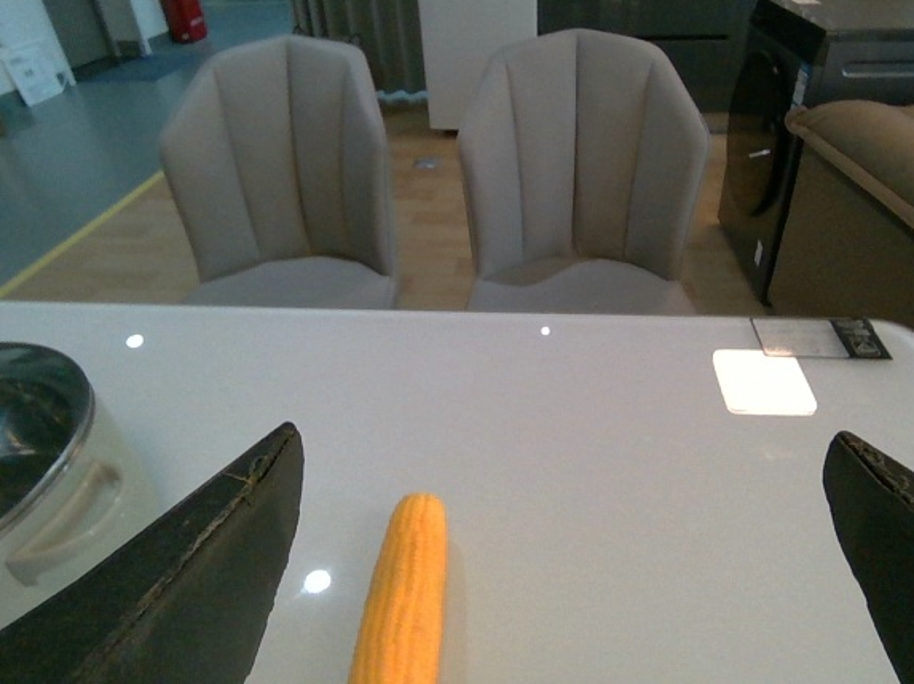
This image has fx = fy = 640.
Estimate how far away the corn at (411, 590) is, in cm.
40.1
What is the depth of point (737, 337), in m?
0.705
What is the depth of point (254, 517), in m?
0.082
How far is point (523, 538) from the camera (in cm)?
48.3
